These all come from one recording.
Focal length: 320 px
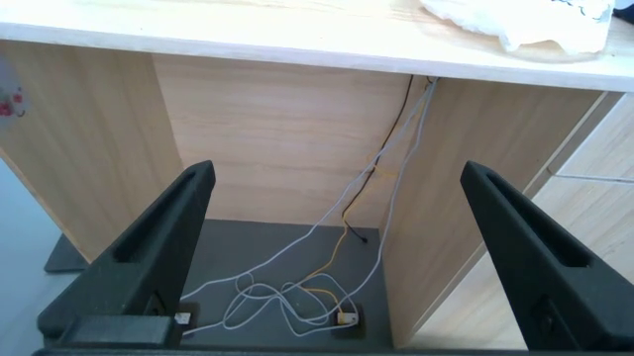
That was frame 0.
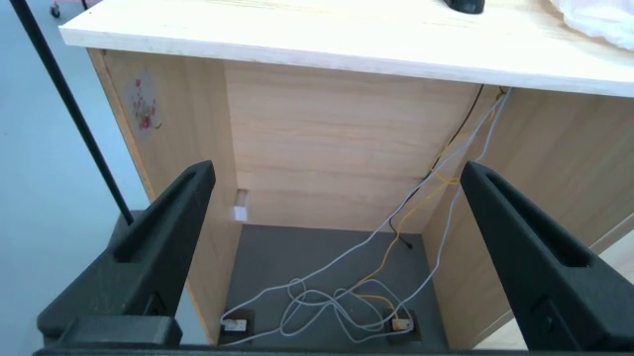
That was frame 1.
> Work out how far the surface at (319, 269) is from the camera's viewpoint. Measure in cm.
120.0
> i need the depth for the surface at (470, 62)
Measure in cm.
33.7
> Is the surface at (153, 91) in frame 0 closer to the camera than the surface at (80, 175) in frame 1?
Yes.
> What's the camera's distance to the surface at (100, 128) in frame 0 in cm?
67.3
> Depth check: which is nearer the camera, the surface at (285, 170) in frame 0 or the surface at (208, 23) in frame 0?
surface at (208, 23) in frame 0
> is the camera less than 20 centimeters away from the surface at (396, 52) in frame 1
No.
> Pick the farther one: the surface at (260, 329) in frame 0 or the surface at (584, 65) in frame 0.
surface at (260, 329) in frame 0
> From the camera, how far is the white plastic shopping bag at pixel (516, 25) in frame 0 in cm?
35.1
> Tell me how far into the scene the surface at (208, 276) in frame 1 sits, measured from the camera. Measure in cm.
84.5
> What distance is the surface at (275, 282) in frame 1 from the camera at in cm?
115.8
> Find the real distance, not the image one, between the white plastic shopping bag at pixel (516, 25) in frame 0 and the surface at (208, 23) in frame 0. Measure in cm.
32.6
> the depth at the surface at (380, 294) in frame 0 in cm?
116.4
